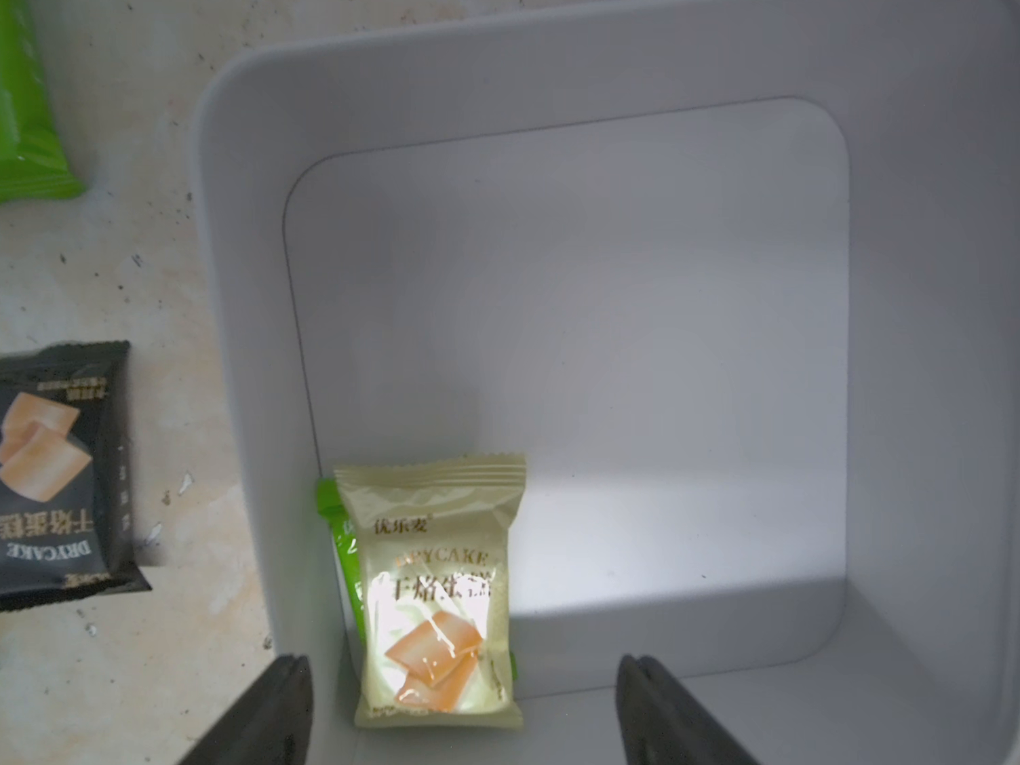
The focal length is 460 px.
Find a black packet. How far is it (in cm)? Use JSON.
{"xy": [40, 405], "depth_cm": 14.1}
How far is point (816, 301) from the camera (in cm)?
15.0
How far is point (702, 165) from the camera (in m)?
0.14
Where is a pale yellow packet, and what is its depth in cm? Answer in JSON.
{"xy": [433, 515], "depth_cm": 12.2}
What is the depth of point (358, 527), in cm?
12.2
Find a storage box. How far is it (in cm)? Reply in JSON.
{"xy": [669, 241], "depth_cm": 14.5}
